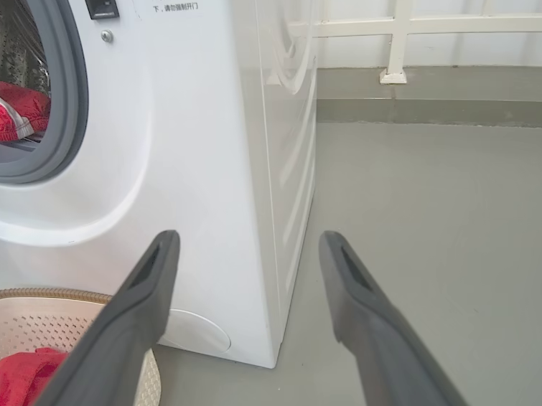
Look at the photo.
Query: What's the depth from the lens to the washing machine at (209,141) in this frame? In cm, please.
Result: Approximately 25.6 cm.
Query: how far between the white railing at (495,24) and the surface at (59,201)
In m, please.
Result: Approximately 1.095 m.
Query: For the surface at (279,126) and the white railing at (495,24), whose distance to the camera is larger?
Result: The white railing at (495,24).
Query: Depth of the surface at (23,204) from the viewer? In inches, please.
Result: Approximately 15.1 in.
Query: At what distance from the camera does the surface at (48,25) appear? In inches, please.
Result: Approximately 9.4 in.
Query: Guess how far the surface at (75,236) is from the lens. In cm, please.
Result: Approximately 38.0 cm.
